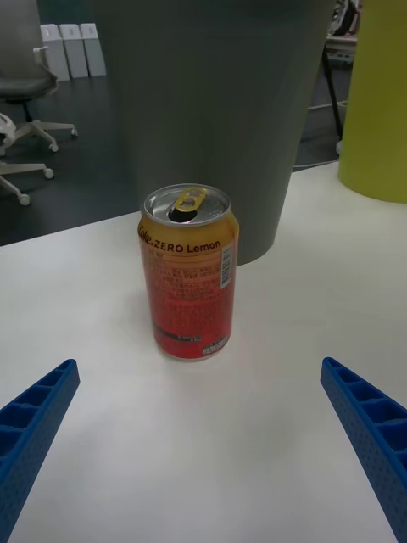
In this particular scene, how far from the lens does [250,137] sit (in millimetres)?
267

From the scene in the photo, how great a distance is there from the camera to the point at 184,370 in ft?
0.851

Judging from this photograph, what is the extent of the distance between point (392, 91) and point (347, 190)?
14.4cm

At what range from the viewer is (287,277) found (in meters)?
0.345

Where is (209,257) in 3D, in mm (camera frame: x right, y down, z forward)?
(5, -10, 202)

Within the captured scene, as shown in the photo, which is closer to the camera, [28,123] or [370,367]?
[370,367]

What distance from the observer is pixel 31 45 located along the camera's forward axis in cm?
243.6

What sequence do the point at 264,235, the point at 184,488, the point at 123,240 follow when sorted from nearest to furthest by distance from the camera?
the point at 184,488
the point at 264,235
the point at 123,240

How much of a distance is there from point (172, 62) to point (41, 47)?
3.000 metres

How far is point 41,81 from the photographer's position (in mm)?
2496

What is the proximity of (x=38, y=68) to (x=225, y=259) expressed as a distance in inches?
120.12

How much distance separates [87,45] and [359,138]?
17.818 feet

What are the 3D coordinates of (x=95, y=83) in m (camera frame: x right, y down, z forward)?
(-1.551, -2.758, 4.801)

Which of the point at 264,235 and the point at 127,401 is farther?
the point at 264,235

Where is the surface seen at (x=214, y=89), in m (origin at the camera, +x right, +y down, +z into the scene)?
(0.009, -0.132, 0.237)

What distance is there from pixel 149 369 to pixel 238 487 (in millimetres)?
104

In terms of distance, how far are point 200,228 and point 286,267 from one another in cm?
18.8

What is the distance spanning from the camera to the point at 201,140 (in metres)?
0.264

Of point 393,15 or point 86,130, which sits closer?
point 393,15

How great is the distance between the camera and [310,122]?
335.8cm

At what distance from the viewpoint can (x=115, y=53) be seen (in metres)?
0.245

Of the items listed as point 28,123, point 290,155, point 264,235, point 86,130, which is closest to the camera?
point 290,155

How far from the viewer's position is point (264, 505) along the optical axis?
18.9 cm
